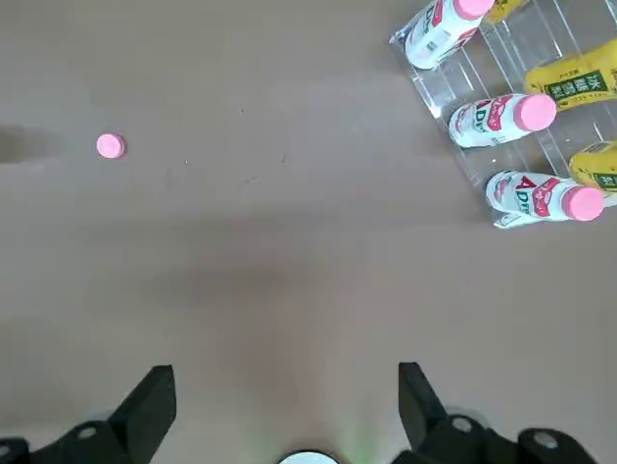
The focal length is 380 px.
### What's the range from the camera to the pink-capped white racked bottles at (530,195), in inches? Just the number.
19.7

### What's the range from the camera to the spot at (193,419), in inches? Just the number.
28.4

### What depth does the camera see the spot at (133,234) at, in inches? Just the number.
25.7

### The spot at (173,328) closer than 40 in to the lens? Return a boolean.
true

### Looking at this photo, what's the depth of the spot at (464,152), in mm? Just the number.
616

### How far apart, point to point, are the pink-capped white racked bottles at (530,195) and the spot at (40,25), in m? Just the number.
0.767

